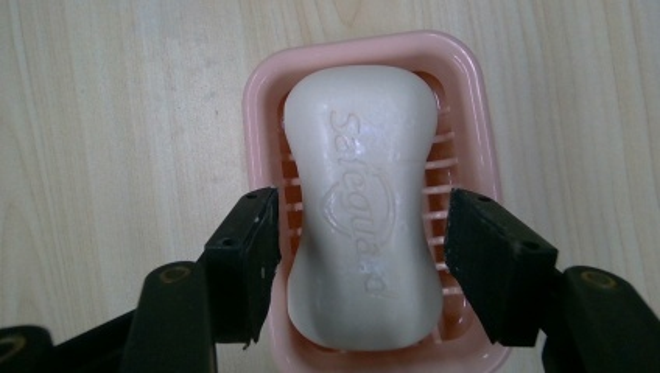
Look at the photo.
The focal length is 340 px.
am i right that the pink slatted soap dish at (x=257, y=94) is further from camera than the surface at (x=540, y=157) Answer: no
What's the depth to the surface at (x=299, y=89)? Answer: 110 millimetres
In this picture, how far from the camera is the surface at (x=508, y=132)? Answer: 149 millimetres
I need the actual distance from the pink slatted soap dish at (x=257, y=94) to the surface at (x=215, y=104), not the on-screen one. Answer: 40 millimetres
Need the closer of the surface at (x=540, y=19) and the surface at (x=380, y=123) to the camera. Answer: the surface at (x=380, y=123)
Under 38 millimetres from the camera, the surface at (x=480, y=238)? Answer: no
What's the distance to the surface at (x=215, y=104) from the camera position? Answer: 154 millimetres
